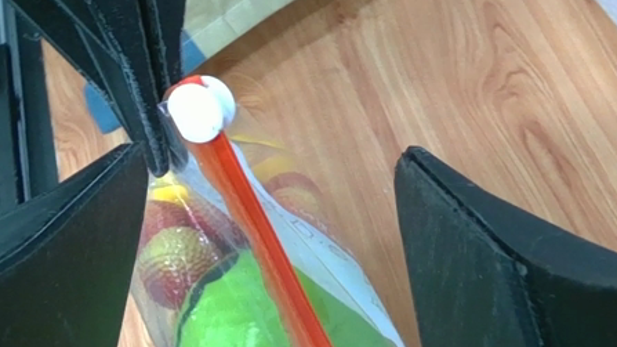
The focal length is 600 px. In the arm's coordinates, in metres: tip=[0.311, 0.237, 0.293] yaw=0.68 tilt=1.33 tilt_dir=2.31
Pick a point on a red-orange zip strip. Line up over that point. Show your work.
Red-orange zip strip: at (268, 268)
Spot straight below the gripper: (366, 294)
Gap right in the picture ≈ -0.008 m
Gap up in the picture ≈ -0.021 m (measured in the arm's xy plane; from this camera angle, the point appears above the landing spot)
Picture right, in the arm's axes = (cos(yaw), sin(yaw)) = (cos(0.68), sin(0.68)) = (0.778, 0.629)
Picture up, in the arm's axes = (-sin(yaw), cos(yaw)) = (-0.629, 0.778)
Move = gap right × picture right + gap up × picture up = -0.008 × (0.778, 0.629) + (-0.021) × (-0.629, 0.778) = (0.007, -0.021) m
New position = tip + move = (0.311, 0.237) + (0.007, -0.021) = (0.318, 0.216) m
Length of the move = √(0.007² + (-0.021)²) = 0.022 m
Lined up before moving (within 0.02 m)? 0.022 ≥ 0.02, so no
